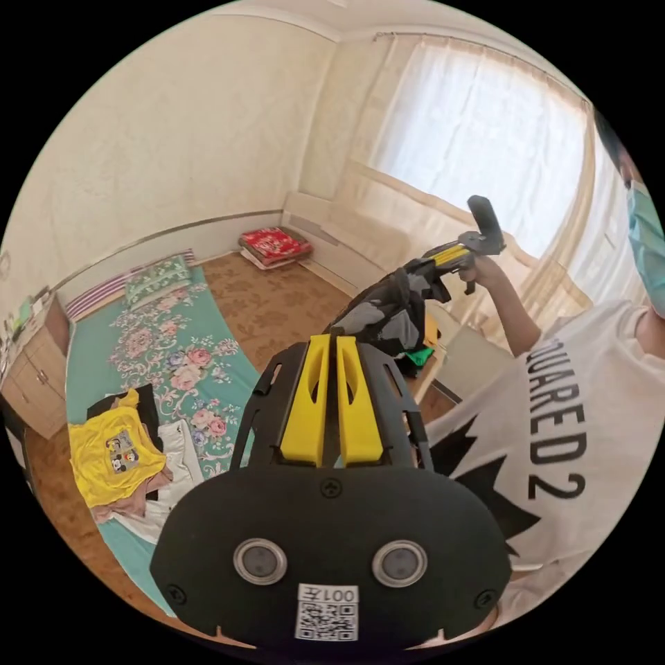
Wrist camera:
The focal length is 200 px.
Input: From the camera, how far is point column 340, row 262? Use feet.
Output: ~5 ft.
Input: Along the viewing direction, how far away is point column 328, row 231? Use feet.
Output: ~5 ft.
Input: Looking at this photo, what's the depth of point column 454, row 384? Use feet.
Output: ~5 ft.
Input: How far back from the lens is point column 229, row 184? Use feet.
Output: ~4 ft.
